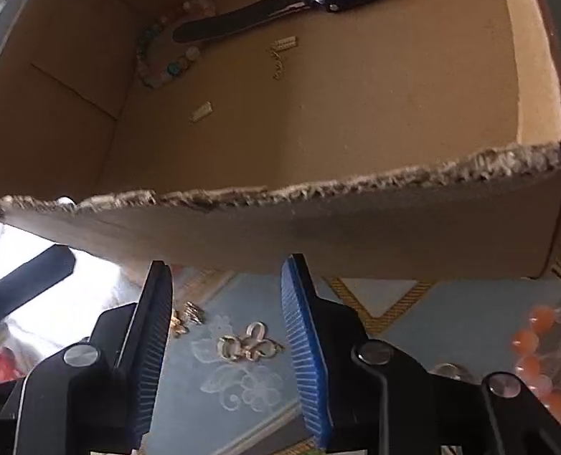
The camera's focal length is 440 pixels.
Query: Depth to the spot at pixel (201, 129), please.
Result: I'd estimate 10.6 in.
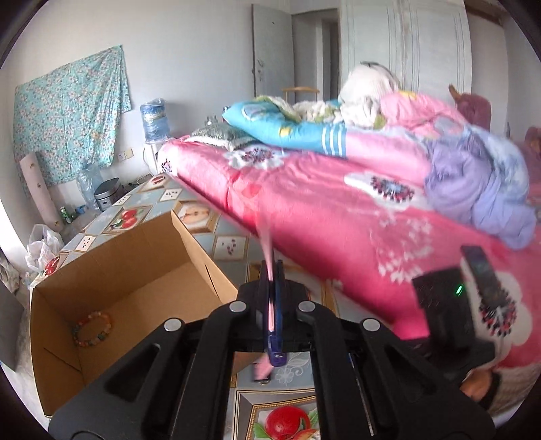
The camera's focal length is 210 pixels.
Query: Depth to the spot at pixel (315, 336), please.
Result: I'd estimate 2.4 in.
